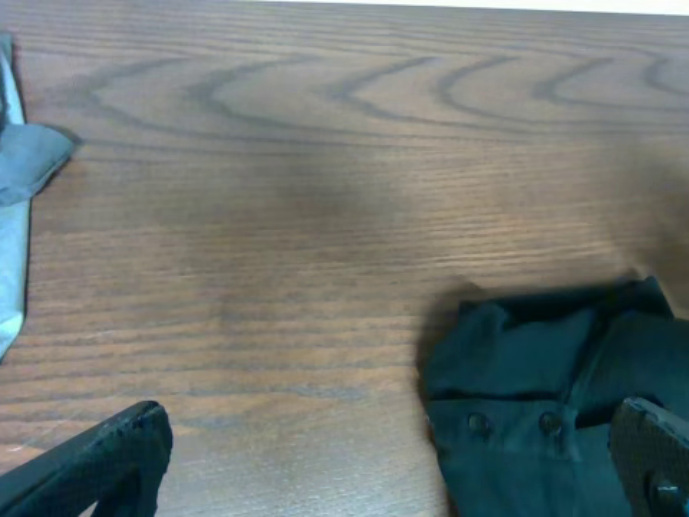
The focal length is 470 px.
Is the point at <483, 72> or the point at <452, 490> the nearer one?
point at <452, 490>
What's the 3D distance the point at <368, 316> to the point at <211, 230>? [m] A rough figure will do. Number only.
0.13
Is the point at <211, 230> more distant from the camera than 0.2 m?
Yes
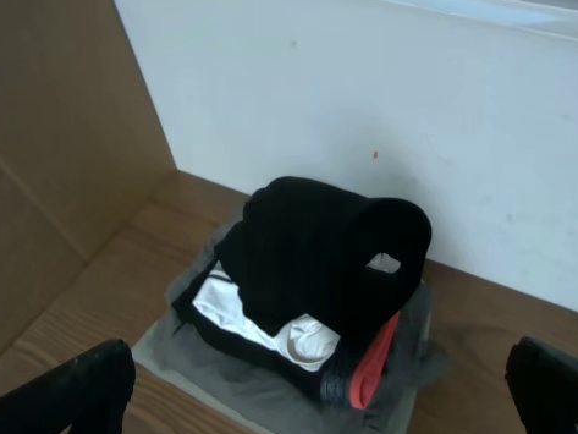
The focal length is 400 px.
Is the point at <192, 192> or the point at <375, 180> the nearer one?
point at <375, 180>
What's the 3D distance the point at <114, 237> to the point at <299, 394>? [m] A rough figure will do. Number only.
0.39
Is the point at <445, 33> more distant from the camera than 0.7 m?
No
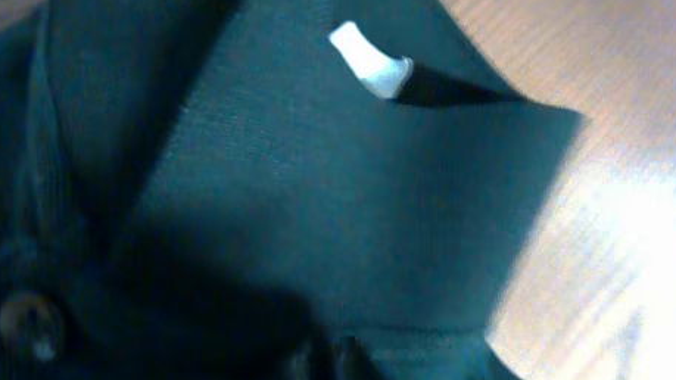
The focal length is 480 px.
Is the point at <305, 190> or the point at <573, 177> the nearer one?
point at <305, 190>
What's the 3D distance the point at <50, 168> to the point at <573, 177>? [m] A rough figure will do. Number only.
0.23
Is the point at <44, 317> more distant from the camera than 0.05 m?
Yes
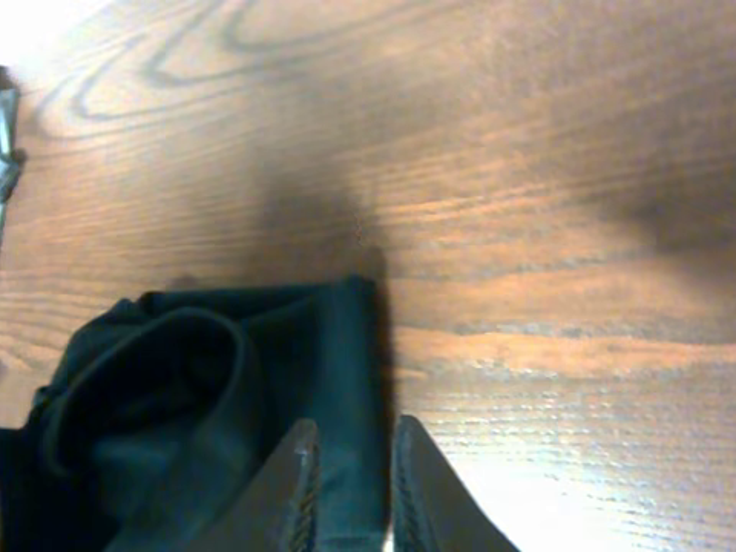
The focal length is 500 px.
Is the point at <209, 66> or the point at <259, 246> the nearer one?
point at <259, 246>
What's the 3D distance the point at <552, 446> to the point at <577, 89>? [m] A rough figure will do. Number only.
0.16
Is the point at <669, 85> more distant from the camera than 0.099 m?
Yes
